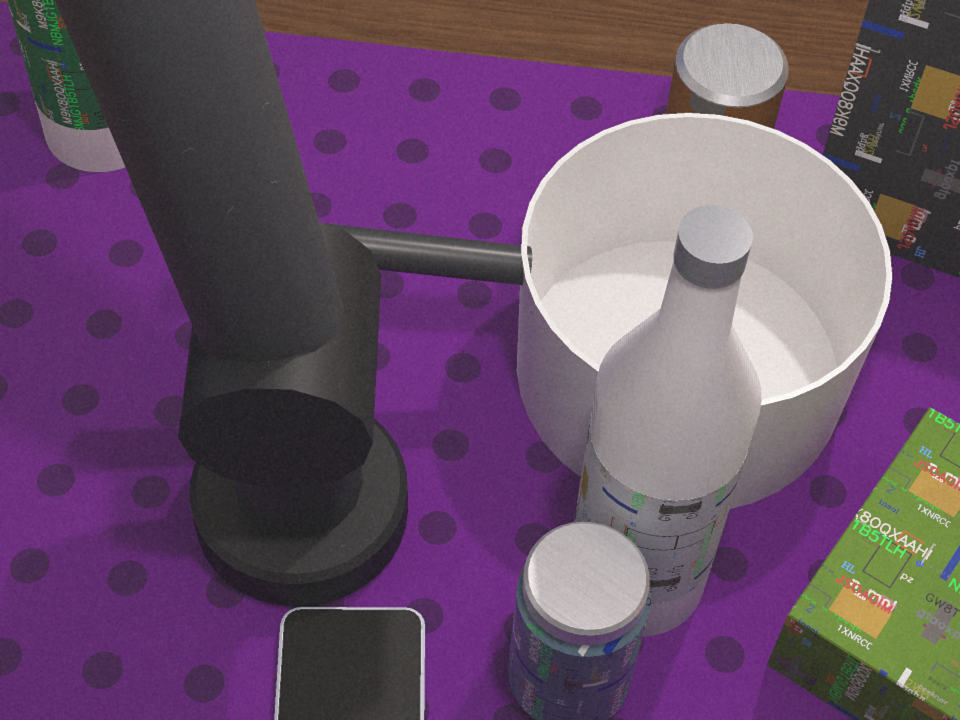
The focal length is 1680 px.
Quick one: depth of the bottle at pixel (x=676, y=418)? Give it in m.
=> around 0.740 m
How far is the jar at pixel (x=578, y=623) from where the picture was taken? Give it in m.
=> around 0.780 m
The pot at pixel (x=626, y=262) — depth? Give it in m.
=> around 1.042 m
